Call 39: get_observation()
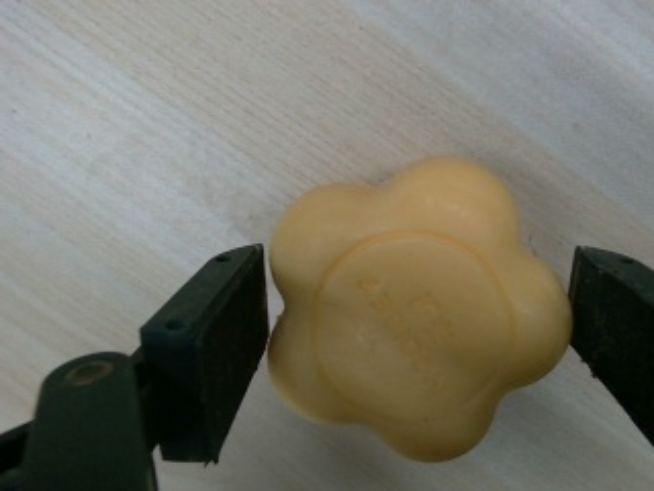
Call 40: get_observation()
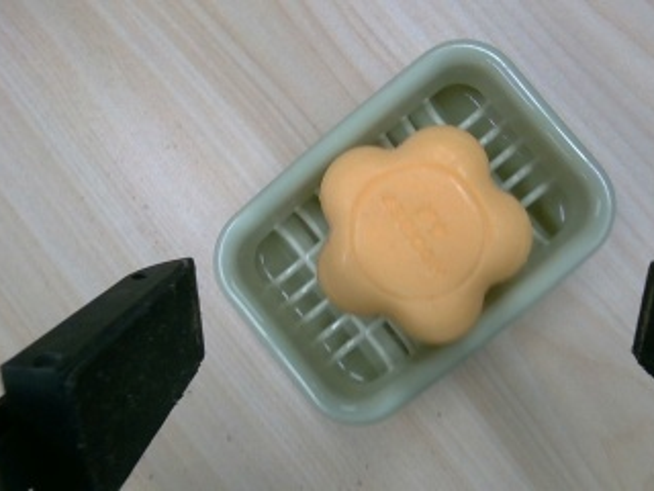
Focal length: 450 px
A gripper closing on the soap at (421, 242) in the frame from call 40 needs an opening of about 59 mm.
